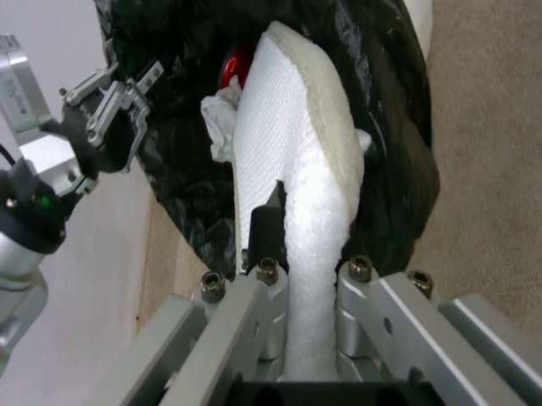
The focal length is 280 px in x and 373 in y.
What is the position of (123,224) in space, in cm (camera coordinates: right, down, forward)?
(-41.1, 4.4, 76.5)

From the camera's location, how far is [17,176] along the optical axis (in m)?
0.214

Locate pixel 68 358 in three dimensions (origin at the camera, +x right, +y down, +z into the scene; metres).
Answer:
(-0.520, 0.302, 0.702)

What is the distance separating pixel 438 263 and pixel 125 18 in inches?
16.64

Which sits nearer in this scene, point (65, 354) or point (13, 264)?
point (13, 264)

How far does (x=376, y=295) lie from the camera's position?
0.262 ft

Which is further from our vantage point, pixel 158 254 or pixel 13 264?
pixel 158 254

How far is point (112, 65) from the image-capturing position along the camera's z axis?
23.9 centimetres

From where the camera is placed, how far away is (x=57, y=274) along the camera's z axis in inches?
25.78

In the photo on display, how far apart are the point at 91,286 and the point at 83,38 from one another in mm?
465

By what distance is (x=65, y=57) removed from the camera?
0.615m

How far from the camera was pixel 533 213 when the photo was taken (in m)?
0.322

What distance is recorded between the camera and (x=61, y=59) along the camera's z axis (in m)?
0.609

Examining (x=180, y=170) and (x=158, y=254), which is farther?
(x=158, y=254)

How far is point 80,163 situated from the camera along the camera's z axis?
0.744 feet

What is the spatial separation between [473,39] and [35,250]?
0.529 meters

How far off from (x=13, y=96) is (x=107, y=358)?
0.755 m
